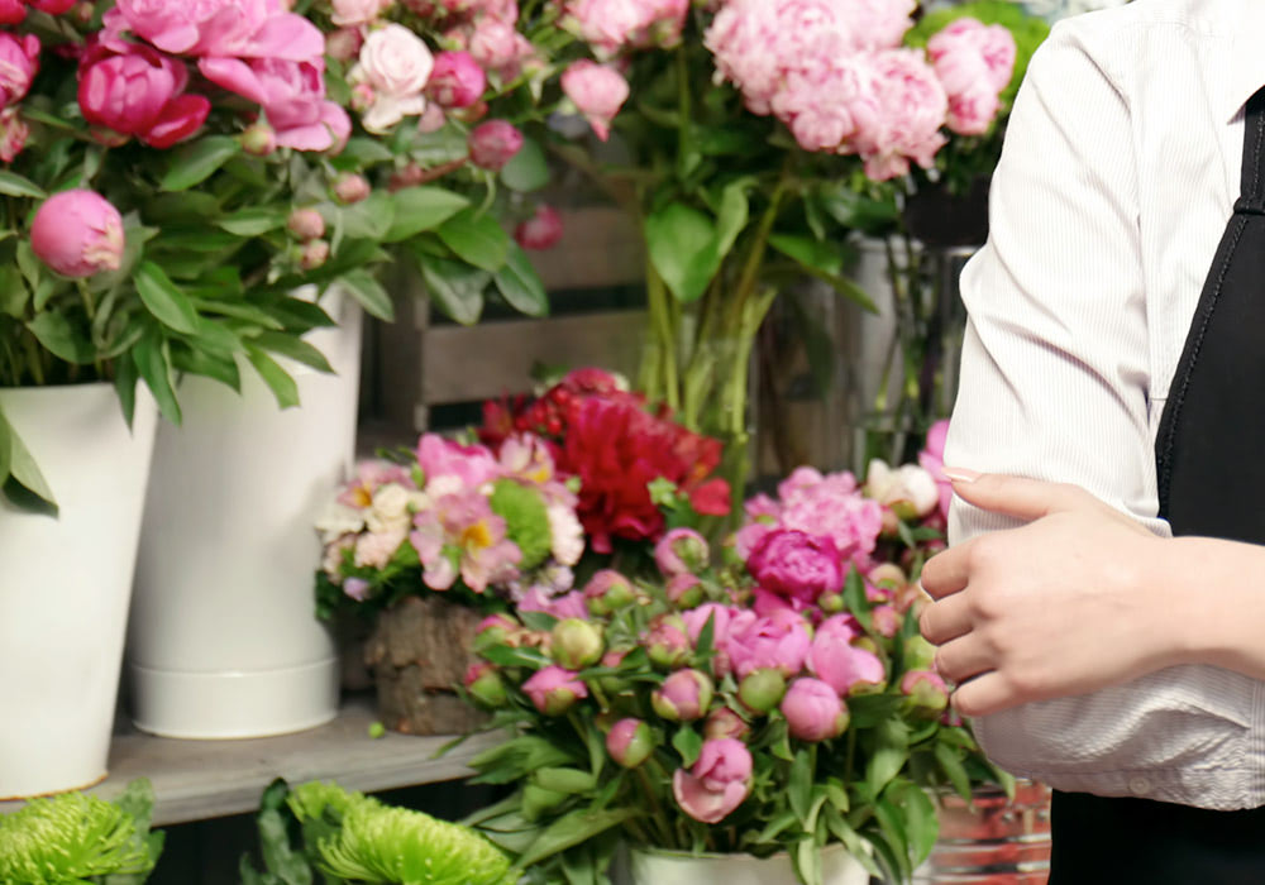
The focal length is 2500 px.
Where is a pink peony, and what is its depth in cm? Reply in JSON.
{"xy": [141, 96], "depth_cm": 180.2}
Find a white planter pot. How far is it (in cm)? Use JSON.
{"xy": [242, 553], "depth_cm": 215.0}
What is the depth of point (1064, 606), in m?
1.512
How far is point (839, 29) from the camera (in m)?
2.253
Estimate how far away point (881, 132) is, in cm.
224.8
